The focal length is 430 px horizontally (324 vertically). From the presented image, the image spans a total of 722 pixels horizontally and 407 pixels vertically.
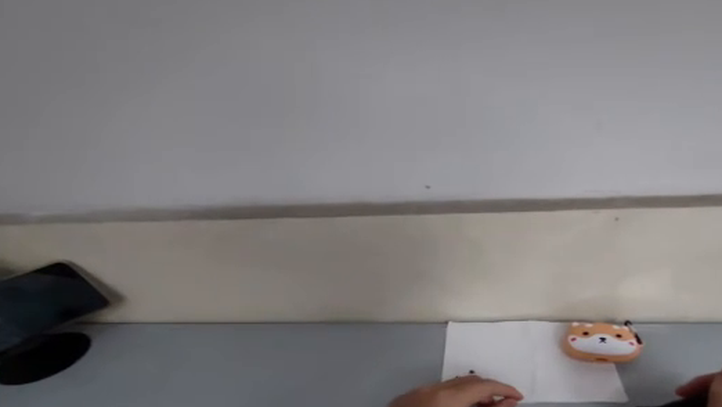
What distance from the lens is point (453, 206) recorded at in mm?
380

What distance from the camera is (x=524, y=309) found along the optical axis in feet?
1.31

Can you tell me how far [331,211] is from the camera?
414mm

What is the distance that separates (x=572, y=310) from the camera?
38.8cm

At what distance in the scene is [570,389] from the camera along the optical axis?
0.32 meters

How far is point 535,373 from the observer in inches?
13.62

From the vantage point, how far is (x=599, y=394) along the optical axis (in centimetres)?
31.1

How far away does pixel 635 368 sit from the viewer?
0.33 meters

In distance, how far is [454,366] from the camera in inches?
14.97
